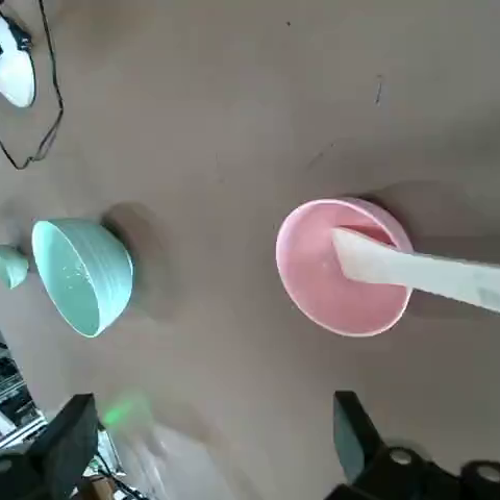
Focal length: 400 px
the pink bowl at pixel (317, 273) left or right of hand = Right.
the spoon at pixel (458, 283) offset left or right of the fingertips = 5 inches to the right.
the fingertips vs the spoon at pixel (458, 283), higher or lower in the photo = Lower.
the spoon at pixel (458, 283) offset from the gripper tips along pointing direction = 3 inches.
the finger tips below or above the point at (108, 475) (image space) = Above.
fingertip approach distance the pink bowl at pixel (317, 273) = 9 inches.
